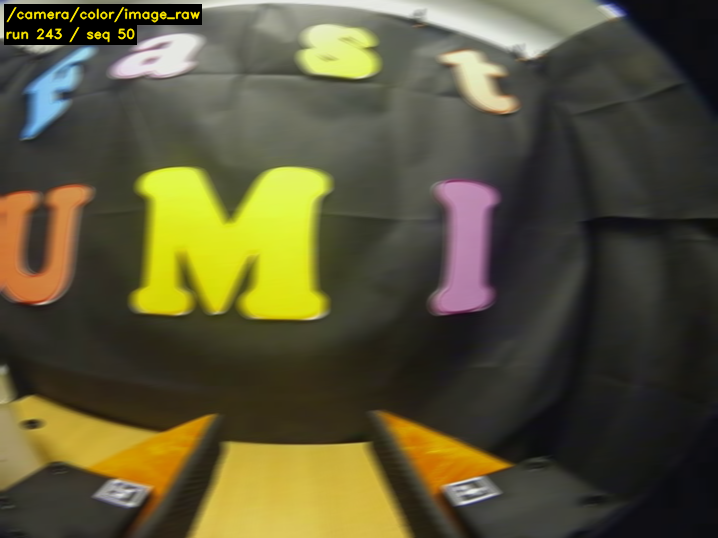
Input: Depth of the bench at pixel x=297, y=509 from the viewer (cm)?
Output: 37.3 centimeters
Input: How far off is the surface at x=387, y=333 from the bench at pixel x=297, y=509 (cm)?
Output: 41.8 centimeters
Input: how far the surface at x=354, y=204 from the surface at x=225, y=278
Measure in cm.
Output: 27.7 centimeters
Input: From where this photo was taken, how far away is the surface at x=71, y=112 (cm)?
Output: 37.7 centimeters
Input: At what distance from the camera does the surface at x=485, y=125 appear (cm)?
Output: 70.1 centimeters
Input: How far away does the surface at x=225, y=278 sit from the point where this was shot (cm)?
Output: 48.7 centimeters
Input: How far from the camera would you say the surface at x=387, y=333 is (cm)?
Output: 57.3 centimeters
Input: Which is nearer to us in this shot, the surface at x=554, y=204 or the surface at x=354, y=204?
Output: the surface at x=354, y=204
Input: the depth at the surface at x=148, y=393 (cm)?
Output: 46.4 centimeters
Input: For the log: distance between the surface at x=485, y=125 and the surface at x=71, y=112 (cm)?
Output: 104.4 centimeters
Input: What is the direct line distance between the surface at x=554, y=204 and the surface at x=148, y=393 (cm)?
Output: 112.3 centimeters
